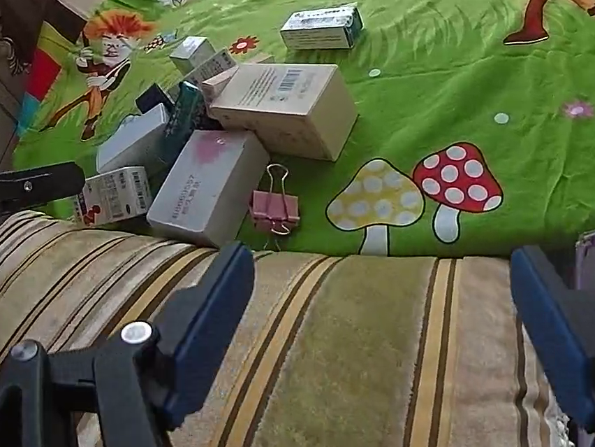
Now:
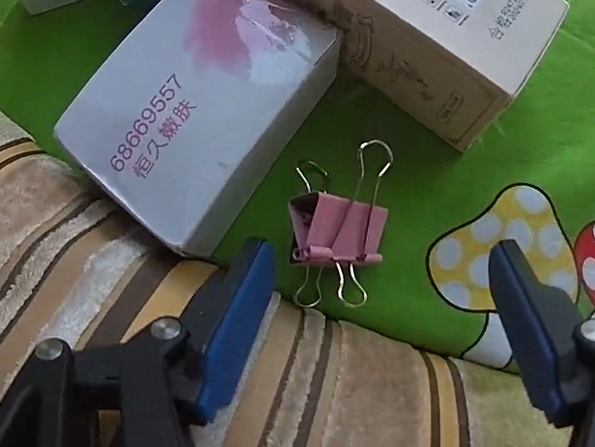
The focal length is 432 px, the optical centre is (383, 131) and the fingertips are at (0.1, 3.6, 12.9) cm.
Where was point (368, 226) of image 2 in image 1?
[285, 203]
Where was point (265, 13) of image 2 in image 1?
[221, 138]
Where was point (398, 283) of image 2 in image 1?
[313, 228]
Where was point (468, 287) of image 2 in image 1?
[351, 219]
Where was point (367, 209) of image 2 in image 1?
[281, 196]
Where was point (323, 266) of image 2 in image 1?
[267, 225]
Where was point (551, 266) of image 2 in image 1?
[399, 192]
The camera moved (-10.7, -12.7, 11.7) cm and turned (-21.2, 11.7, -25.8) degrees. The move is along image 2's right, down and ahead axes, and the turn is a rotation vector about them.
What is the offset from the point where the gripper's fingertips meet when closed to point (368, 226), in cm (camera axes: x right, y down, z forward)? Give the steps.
Match in image 1: (285, 203)
Lens distortion: small
Corrected for the turn = (285, 203) rotated by (21.2, -11.7, 25.8) degrees = (198, -32)
Parallax in y = -32 - 226 = -258 px
Pixels from centre = -32 - 131 = -163 px
Depth = (focal length * move down - pixels from centre * move ahead) / parallax = (432 * (-12.7) - (-163) * 11.7) / (-258) = (-5486.4 - (-1907.1)) / (-258) = -3579.3 / (-258) = 13.9 cm
Right of the camera = (x - centre x) * depth / focal length = (368 - 383) * 13.9 / 432 = -0.5 cm
Down from the camera = (y - centre y) * depth / focal length = (226 - 131) * 13.9 / 432 = 3.1 cm
Offset = (right, down, depth) - fingertips = (-0.5, 3.1, 13.9) - (0.1, 3.6, 12.9) = (-0.6, -0.5, 1.0) cm
Is that point where the fingertips would close? maybe
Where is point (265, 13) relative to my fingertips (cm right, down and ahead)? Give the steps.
Match in image 1: (221, 138)
Lens distortion: small
Corrected for the turn = (221, 138) rotated by (21.2, -11.7, 25.8) degrees = (145, -146)
Parallax in y = -146 - 13 = -159 px
Pixels from centre = -146 - 131 = -277 px
Depth = (focal length * move down - pixels from centre * move ahead) / parallax = (432 * (-12.7) - (-277) * 11.7) / (-159) = (-5486.4 - (-3240.9)) / (-159) = -2245.5 / (-159) = 14.1 cm
Right of the camera ≈ -4.1 cm
Down from the camera ≈ -4.1 cm
Offset = (right, down, depth) - fingertips = (-4.1, -4.1, 14.1) - (0.1, 3.6, 12.9) = (-4.2, -7.7, 1.2) cm
Is that point where the fingertips would close? no
